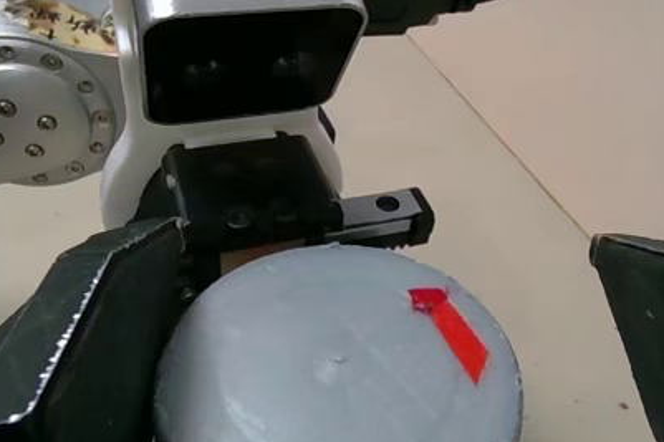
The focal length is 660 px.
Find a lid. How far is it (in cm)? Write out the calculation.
Location: (338, 384)
Opposite edges: (163, 359), (521, 416)
Apparent size = sqrt((521 - 163)**2 + (416 - 359)**2) = 363 px
Real size ~ 4.6 cm
Depth = focal length * real size / apparent size = 660 * 4.6 / 363 = 8.4 cm
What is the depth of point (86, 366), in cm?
6.4
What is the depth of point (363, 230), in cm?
16.1
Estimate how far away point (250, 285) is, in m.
0.09
